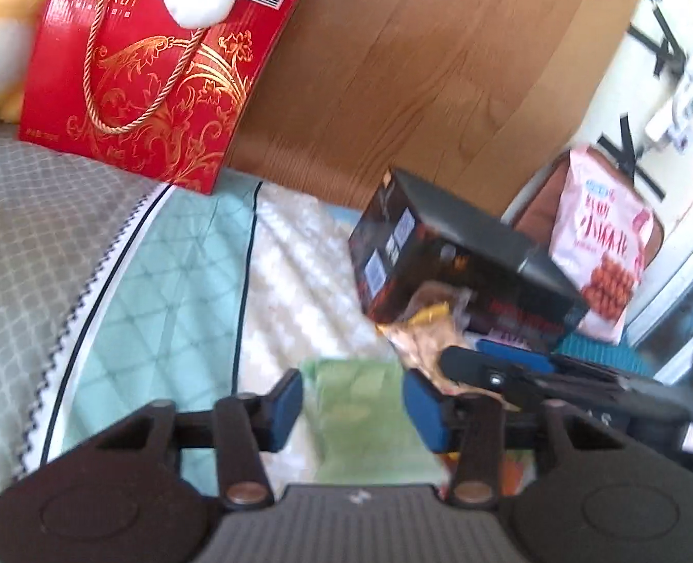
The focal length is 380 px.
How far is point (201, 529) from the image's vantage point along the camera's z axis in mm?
47

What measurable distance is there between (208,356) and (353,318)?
0.12m

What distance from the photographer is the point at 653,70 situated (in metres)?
0.36

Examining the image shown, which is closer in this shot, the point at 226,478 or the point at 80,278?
the point at 226,478

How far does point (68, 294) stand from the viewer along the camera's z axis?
0.525 feet

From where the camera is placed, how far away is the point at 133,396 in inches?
5.62

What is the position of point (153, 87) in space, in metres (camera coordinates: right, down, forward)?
(-0.153, -0.152, 0.245)

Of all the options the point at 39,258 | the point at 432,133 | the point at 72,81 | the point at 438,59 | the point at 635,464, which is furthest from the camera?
the point at 432,133

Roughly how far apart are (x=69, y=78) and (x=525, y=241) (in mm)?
480

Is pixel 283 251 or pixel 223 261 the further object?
pixel 283 251

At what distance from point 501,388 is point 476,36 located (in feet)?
1.17

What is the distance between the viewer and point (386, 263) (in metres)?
0.28

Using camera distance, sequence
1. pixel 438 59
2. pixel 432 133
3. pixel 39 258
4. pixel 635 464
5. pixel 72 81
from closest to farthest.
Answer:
pixel 635 464
pixel 39 258
pixel 72 81
pixel 438 59
pixel 432 133

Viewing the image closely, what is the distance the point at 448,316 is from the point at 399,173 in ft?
0.46

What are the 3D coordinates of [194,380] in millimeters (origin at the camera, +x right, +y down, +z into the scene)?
(-76, 48, 175)

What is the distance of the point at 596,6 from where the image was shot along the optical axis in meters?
0.30

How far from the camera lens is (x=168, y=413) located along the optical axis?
0.09 metres

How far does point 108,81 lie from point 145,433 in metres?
0.28

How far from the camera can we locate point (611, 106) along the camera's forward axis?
404mm

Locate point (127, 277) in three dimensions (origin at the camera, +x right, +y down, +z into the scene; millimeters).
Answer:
(-124, -3, 192)

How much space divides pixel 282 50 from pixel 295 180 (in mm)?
152

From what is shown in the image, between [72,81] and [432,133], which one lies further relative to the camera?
[432,133]

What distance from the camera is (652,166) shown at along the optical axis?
47.0 cm
